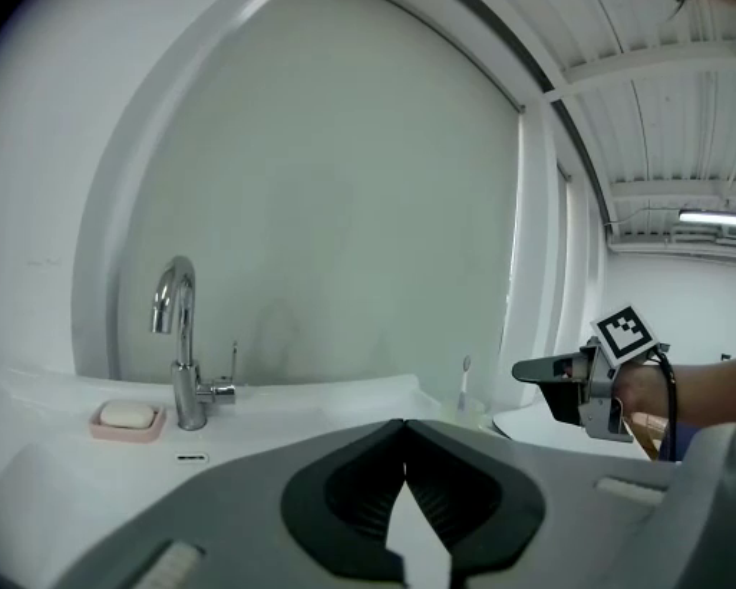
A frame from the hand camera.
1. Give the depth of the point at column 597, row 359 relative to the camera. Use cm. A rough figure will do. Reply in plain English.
The range from the camera to the point at column 597, row 359 is 16 cm.
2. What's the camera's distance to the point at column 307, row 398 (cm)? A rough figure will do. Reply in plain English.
The point at column 307, row 398 lies at roughly 42 cm from the camera.
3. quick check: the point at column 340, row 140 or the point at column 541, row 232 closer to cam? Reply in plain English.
Depth-wise, of the point at column 340, row 140 and the point at column 541, row 232, the nearer is the point at column 340, row 140.
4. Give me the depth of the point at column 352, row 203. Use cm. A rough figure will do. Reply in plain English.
The point at column 352, row 203 sits 61 cm from the camera.
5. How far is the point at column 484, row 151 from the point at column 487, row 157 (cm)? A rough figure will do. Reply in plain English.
The actual distance between the point at column 484, row 151 and the point at column 487, row 157 is close to 3 cm.
